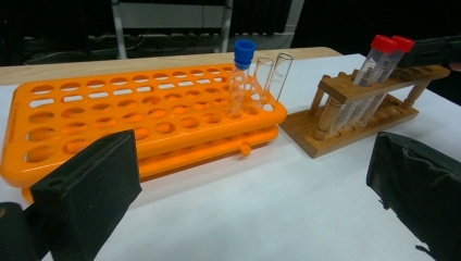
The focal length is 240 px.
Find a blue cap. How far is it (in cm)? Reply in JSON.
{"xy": [244, 46], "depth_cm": 18.9}
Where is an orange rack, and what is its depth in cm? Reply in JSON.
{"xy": [165, 103], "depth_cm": 23.4}
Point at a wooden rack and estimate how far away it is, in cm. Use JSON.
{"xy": [306, 125], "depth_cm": 29.9}
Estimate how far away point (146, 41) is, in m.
1.969
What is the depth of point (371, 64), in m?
0.239
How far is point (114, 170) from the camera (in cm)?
7.2
